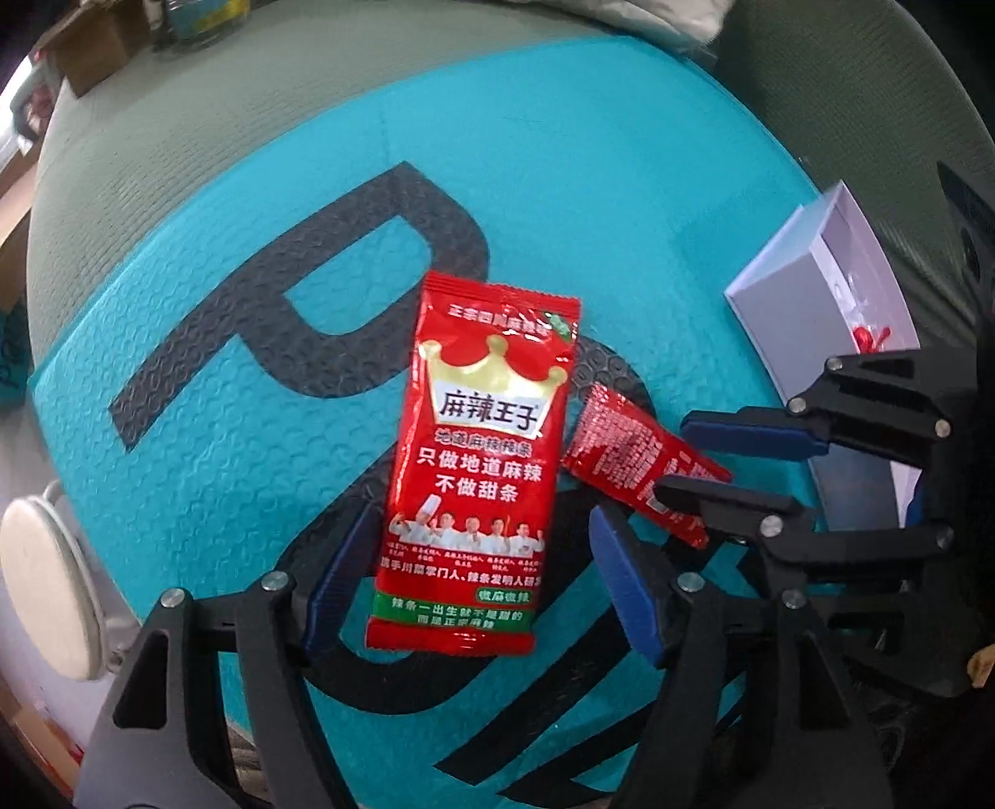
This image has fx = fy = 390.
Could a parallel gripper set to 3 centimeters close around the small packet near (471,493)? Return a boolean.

False

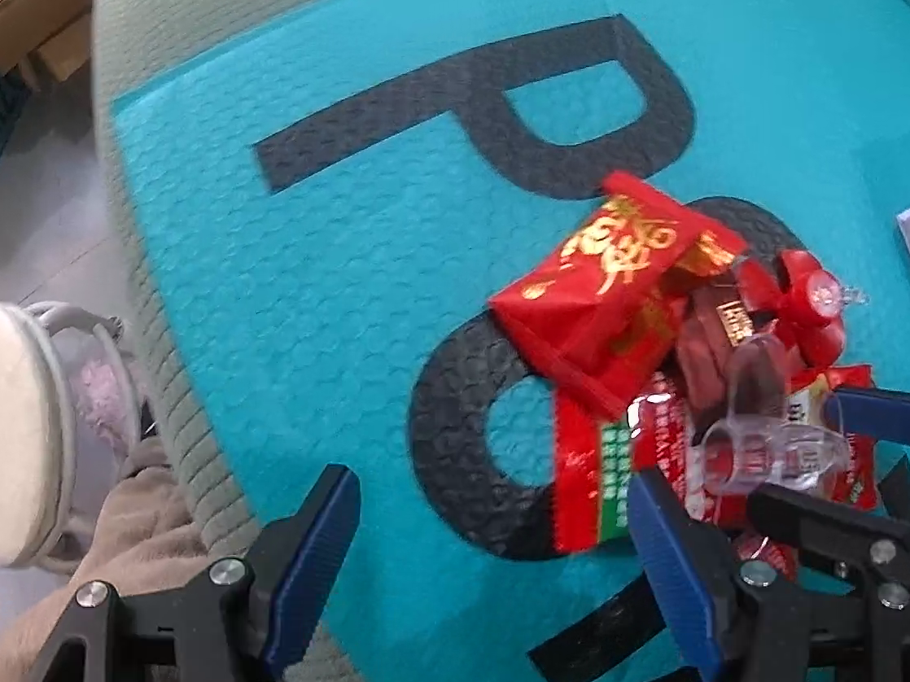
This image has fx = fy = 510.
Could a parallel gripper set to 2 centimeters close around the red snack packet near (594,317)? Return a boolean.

False

